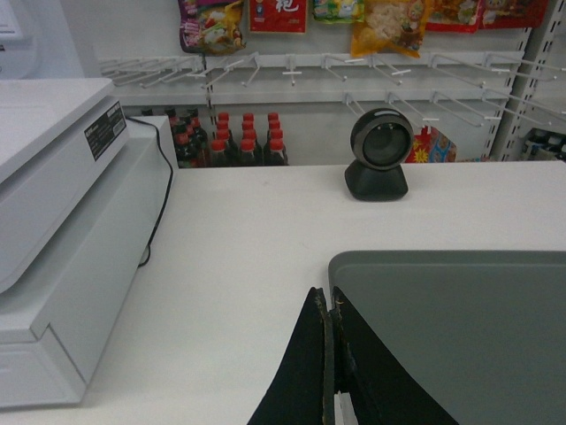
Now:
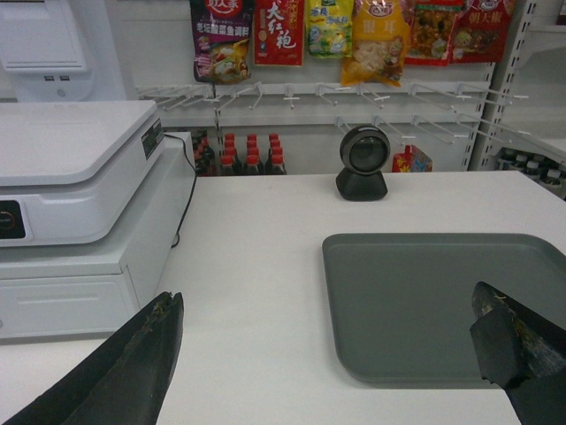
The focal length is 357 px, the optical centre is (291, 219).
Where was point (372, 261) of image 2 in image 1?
[393, 289]
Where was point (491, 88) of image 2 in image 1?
[524, 59]
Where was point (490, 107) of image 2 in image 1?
[521, 81]
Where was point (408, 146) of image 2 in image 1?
[426, 127]
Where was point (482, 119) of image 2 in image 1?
[511, 95]
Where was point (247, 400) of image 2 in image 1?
out of view
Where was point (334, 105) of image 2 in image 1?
[343, 80]
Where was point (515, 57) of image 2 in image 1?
[555, 21]
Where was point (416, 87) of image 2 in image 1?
[438, 58]
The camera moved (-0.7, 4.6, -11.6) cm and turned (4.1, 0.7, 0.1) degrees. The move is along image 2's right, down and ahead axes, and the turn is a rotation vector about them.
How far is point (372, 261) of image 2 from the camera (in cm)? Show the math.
In image 1: (393, 289)
Lens distortion: small
Without the rotation = (393, 289) rotated by (-4.1, -0.7, -0.1) degrees = (390, 315)
Shift in y = 315 - 261 = 54 px
Pixels from centre = 315 - 219 = 96 px
Depth = (focal length * move down - pixels from centre * move ahead) / shift = (357 * 4.6 - 96 * (-11.6)) / 54 = (1642.2 - (-1113.6)) / 54 = 2755.8 / 54 = 51.0 cm
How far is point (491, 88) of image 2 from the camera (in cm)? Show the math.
In image 1: (524, 59)
Lens distortion: small
Without the rotation = (524, 59) rotated by (-4.1, -0.7, -0.1) degrees = (511, 89)
Shift in x = 511 - 491 = 20 px
Pixels from centre = 511 - 291 = 220 px
Depth = (focal length * move right - pixels from centre * move ahead) / shift = (357 * (-0.7) - 220 * (-11.6)) / 20 = (-249.9 - (-2552)) / 20 = 2302.1 / 20 = 115.1 cm
